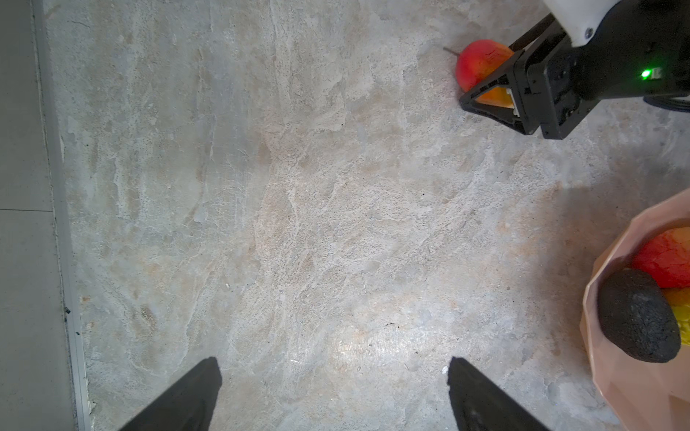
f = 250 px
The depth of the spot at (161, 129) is 260 mm.
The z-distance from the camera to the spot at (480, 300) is 286 mm.
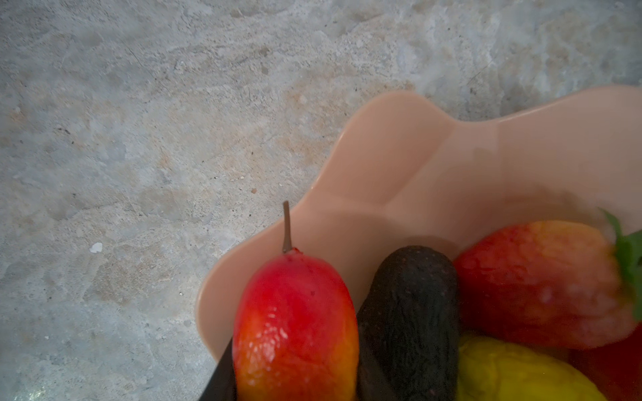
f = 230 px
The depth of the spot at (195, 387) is 150 mm.
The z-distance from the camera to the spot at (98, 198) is 161 mm.
